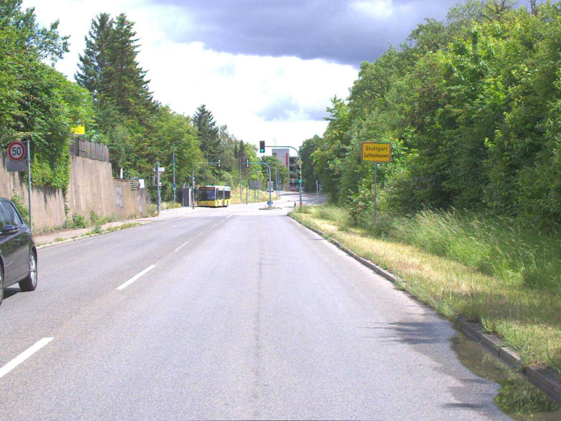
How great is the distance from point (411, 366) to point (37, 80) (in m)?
34.2

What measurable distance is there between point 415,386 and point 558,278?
860 cm

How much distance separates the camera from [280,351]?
11343 millimetres

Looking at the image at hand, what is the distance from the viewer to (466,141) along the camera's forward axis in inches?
1392

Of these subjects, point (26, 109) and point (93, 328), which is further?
point (26, 109)

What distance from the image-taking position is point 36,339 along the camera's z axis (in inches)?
477

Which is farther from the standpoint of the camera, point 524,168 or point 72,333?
point 524,168

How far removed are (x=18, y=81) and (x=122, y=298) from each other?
22.5 metres

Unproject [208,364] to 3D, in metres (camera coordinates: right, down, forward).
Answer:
(-0.63, 1.34, 10.52)

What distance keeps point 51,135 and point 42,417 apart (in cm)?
3854

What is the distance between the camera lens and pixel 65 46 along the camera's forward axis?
1833 inches

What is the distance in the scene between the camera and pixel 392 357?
36.5 feet

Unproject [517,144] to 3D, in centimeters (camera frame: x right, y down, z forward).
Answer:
(592, -164, 3000)

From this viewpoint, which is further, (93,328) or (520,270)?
(520,270)

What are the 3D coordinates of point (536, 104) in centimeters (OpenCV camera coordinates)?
(669, -275, 3143)

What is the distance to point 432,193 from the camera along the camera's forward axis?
39332 millimetres

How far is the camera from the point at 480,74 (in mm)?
37232

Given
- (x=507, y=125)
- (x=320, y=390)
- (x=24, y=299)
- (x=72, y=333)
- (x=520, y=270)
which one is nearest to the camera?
(x=320, y=390)

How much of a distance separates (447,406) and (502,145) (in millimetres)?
25559

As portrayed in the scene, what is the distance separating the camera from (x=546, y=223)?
2588 cm

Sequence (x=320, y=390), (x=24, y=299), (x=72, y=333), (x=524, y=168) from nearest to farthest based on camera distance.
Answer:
(x=320, y=390) → (x=72, y=333) → (x=24, y=299) → (x=524, y=168)

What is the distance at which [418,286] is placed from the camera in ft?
58.7

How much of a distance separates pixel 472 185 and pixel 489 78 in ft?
10.7
